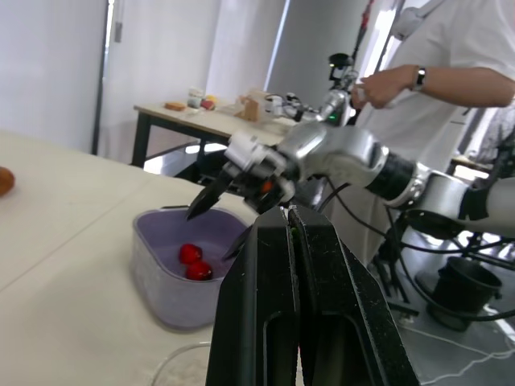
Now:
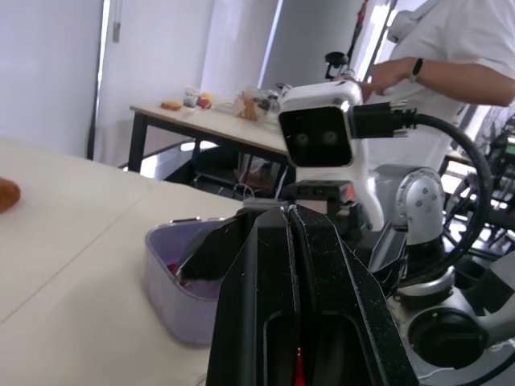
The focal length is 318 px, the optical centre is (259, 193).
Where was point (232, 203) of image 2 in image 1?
[229, 197]
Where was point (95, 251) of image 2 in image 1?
[86, 237]
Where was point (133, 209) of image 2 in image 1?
[128, 200]
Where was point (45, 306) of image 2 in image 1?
[29, 287]
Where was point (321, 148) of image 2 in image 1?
moved
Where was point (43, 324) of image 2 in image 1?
[26, 304]
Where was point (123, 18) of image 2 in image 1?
[125, 19]
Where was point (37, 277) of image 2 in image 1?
[24, 259]
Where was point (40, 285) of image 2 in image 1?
[27, 268]
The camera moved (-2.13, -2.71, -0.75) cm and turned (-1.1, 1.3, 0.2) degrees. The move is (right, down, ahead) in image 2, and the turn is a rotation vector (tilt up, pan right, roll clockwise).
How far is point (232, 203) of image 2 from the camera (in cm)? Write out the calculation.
In image 1: (229, 197)
Lens distortion: small
Without the rotation = (229, 197) rotated by (1.1, -1.3, -0.2) degrees = (222, 191)
Disparity in y = 191 - 203 = -12 px
Pixels from centre = 191 - 193 = -2 px
Depth = (focal length · move down - pixels from centre · move ahead) / disparity = (318 · (-2.71) - (-2) · (-0.75)) / (-12) = (-861.78 - 1.5) / (-12) = -863.28 / (-12) = 71.9 cm
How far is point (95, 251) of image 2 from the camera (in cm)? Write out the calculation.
In image 1: (86, 237)
Lens distortion: small
Without the rotation = (86, 237) rotated by (1.1, -1.3, -0.2) degrees = (77, 232)
Disparity in y = 232 - 251 = -19 px
Pixels from centre = 232 - 193 = 39 px
Depth = (focal length · move down - pixels from centre · move ahead) / disparity = (318 · (-2.71) - 39 · (-0.75)) / (-19) = (-861.78 - (-29.25)) / (-19) = -832.53 / (-19) = 43.8 cm
